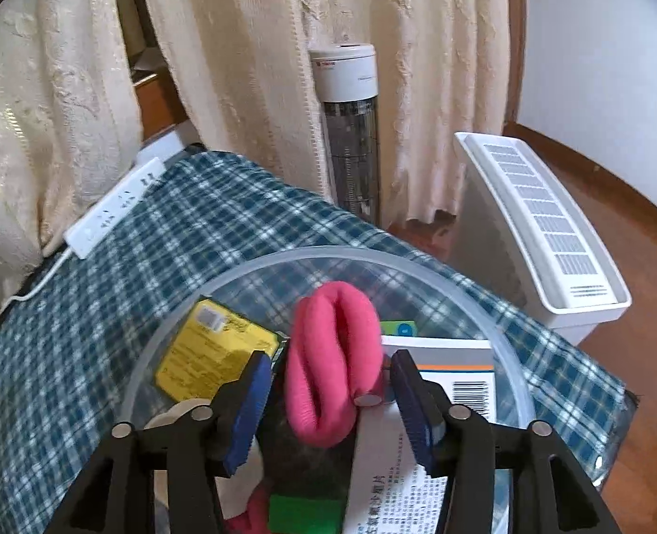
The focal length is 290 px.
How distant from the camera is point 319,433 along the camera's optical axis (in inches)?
4.22

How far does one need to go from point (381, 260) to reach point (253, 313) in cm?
9.7

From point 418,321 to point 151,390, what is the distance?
0.177 meters

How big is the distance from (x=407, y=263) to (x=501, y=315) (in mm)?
77

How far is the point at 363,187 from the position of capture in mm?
608

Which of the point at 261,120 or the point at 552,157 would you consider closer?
the point at 261,120

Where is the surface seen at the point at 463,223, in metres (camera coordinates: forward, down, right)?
(0.756, -0.128, 0.383)

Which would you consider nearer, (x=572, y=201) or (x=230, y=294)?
(x=230, y=294)

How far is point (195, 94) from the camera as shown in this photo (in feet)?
1.238

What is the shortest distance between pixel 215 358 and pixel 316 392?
0.190 feet

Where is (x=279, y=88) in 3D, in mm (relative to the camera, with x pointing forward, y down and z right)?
(373, -270, -73)

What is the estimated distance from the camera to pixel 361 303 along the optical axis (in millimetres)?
135

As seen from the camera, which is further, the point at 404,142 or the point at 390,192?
the point at 390,192

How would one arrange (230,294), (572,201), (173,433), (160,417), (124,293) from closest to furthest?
(173,433) < (160,417) < (230,294) < (124,293) < (572,201)

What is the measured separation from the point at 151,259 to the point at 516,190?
1.956 ft

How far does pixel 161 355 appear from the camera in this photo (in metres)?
0.158

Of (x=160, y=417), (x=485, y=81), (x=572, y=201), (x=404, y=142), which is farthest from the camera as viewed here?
(x=485, y=81)

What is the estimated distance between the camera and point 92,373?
7.11 inches

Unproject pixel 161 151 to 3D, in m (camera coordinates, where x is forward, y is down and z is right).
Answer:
(0.425, -0.210, -0.296)

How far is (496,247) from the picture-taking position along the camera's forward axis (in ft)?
1.654

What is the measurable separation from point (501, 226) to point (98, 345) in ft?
1.894

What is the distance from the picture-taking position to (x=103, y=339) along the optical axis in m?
0.203

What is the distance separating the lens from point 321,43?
1.364 ft
